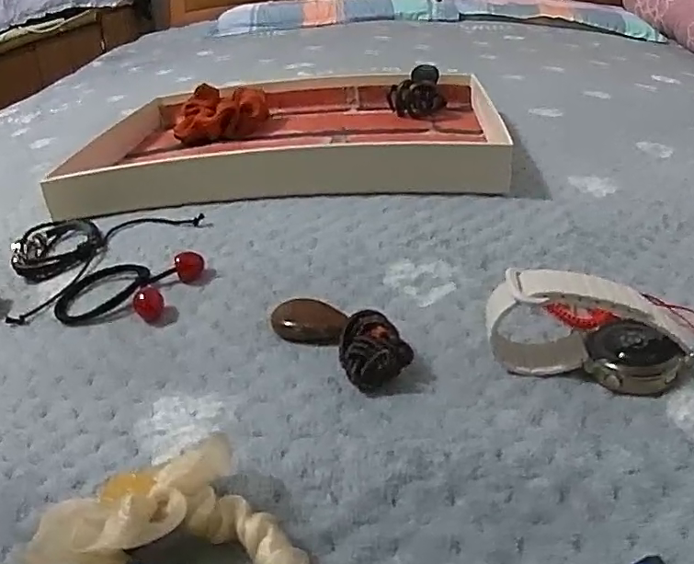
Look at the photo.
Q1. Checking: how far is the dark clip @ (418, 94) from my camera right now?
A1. Maybe 0.502 m.

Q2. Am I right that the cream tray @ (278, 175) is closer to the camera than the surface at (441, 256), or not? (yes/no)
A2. no

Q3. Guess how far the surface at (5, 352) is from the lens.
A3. 0.250 m.

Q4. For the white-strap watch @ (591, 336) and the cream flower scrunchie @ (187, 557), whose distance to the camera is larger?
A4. The white-strap watch is the more distant one.

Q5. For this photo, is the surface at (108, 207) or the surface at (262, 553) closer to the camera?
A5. The surface at (262, 553) is the nearer one.

